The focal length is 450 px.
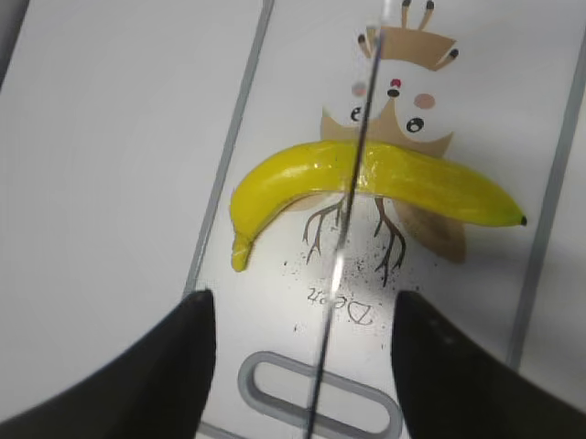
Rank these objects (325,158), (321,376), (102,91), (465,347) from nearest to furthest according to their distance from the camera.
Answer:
(465,347) < (325,158) < (321,376) < (102,91)

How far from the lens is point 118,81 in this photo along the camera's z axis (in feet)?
1.184

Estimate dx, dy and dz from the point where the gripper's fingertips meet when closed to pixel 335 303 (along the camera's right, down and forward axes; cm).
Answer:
(2.5, 3.3, 18.3)

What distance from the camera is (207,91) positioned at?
13.48 inches

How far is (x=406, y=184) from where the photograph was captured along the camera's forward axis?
0.887ft

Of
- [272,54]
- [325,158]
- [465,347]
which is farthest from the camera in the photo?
[272,54]

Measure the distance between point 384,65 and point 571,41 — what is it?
0.379 feet

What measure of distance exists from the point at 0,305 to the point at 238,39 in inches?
11.39

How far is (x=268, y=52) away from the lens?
32.8cm

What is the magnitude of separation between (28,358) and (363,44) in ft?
1.161

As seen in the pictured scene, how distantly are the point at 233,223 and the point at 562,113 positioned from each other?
0.723 ft

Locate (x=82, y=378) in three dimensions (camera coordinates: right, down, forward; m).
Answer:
(-0.164, 0.133, 0.351)

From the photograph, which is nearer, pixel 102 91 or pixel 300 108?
pixel 300 108

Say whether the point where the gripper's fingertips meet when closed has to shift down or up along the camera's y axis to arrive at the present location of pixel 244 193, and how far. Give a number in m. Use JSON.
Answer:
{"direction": "up", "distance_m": 0.041}

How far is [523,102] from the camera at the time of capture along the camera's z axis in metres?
0.289

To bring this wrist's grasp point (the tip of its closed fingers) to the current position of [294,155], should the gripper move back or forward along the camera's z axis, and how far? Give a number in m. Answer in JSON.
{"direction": "forward", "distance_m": 0.165}

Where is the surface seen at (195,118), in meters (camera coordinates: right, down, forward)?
(-0.076, -0.067, 0.343)

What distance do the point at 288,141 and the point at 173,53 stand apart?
119 millimetres

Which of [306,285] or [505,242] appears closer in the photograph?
[505,242]

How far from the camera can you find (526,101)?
0.288 m

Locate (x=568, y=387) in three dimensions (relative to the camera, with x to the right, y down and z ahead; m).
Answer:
(0.166, 0.110, 0.276)

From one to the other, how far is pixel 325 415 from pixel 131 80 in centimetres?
28.9

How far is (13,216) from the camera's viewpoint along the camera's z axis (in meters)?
0.375

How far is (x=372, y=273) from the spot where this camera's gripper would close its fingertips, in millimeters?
185

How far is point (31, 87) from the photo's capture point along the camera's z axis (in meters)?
0.380

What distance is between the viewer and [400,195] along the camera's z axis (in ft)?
0.896

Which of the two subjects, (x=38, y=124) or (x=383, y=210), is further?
(x=38, y=124)
